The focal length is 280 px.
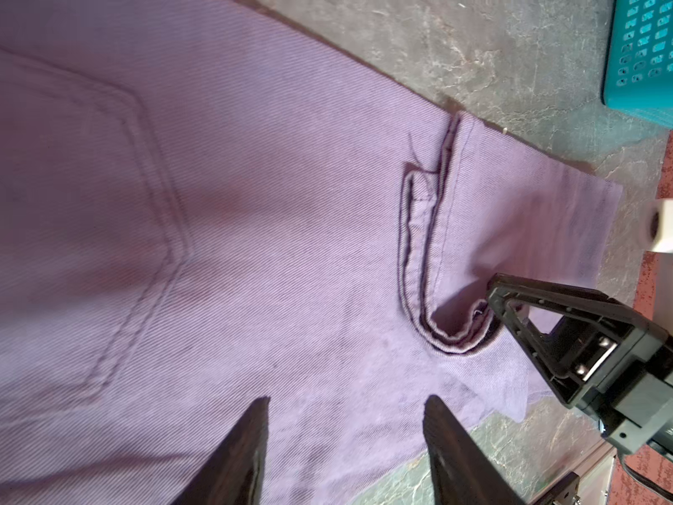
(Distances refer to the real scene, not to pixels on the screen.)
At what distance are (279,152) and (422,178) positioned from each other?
0.094 metres

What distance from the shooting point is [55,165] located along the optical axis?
0.110 m

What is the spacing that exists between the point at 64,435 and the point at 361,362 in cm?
14.1

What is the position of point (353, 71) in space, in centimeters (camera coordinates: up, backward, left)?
(9.7, -16.2, -1.0)

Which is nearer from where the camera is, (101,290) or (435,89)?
(101,290)

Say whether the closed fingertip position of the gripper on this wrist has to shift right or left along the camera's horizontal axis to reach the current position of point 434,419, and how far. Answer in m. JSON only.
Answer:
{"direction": "right", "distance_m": 0.026}

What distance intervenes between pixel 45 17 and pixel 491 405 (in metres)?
0.374

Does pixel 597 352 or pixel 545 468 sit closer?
pixel 597 352

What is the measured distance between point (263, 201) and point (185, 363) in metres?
0.081

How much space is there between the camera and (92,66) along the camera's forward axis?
0.111m

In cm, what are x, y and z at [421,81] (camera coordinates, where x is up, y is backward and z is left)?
(10.8, -18.8, -5.8)

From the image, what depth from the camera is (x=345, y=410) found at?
179 millimetres

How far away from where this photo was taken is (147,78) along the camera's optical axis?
11.9 centimetres

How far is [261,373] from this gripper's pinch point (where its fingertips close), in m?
0.074

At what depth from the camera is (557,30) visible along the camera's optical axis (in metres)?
0.257

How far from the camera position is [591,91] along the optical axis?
0.305 meters

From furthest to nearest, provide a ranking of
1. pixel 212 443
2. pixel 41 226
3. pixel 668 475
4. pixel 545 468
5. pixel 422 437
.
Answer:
pixel 668 475, pixel 545 468, pixel 422 437, pixel 212 443, pixel 41 226

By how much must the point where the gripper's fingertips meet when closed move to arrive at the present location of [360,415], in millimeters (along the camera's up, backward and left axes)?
(-49, -90, -13)

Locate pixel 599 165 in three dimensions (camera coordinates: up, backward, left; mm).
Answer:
(101, -340, -328)

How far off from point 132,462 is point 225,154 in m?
0.138

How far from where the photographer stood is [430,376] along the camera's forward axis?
21.4 cm

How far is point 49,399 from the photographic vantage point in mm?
118

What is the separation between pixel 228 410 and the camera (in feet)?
0.487

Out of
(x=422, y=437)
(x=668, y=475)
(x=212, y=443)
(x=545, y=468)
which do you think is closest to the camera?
(x=212, y=443)

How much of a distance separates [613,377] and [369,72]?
22.3 centimetres

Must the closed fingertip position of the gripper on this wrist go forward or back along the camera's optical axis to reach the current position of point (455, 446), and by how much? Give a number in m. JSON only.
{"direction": "back", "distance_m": 0.024}
